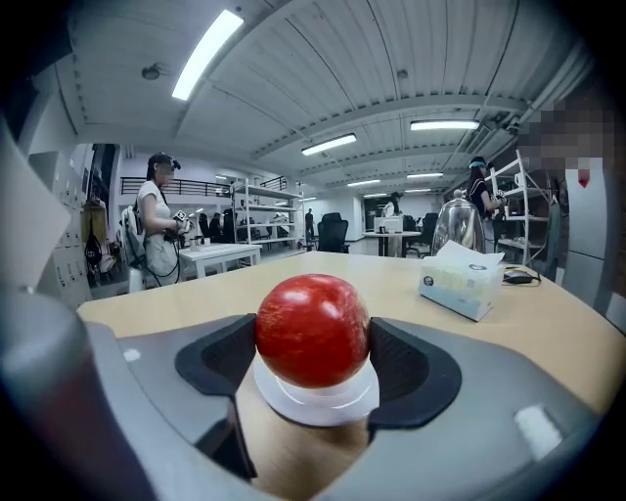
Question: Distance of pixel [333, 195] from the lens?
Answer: ~521.3 centimetres.

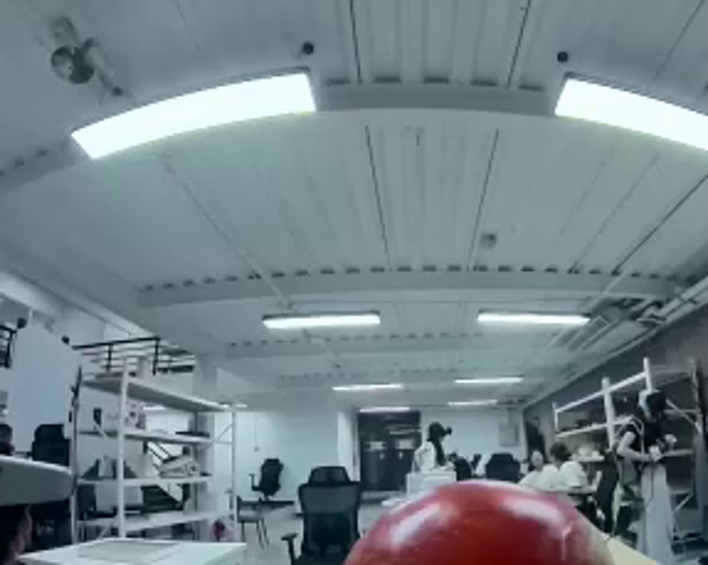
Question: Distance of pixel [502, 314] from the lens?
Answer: ~343.4 centimetres.

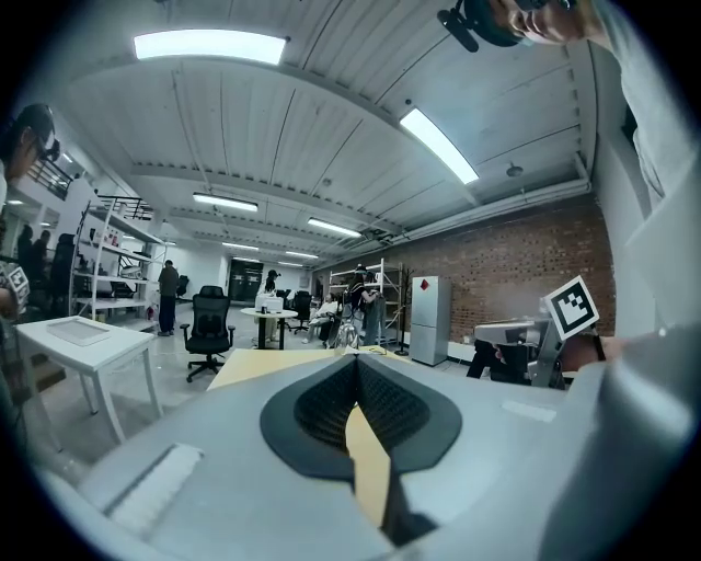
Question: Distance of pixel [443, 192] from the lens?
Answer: ~235.6 centimetres.

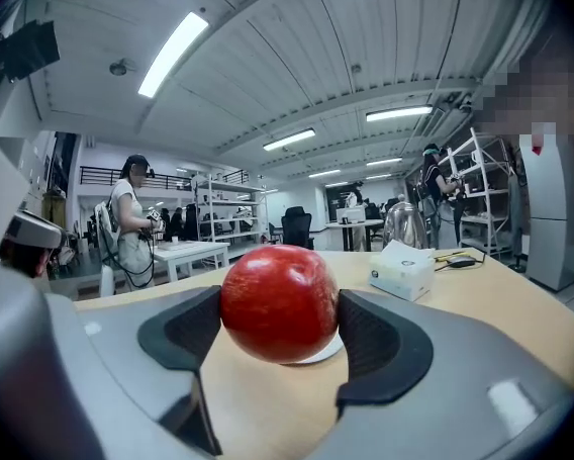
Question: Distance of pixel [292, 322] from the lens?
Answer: ~6.9 centimetres.

